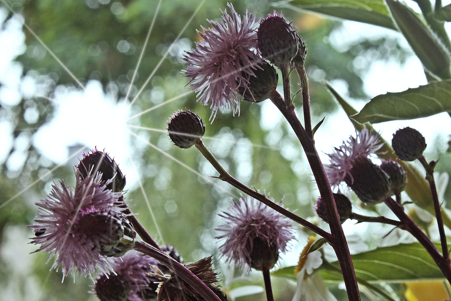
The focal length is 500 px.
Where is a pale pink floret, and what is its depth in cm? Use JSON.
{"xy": [223, 60], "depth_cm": 10.2}
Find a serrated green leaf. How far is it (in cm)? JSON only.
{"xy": [383, 265], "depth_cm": 14.3}
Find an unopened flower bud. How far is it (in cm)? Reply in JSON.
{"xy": [105, 232], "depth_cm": 8.7}
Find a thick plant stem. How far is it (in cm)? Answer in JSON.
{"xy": [258, 195], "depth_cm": 9.6}
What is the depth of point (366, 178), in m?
0.114
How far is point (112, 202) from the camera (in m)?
0.095
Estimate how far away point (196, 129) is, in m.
0.106
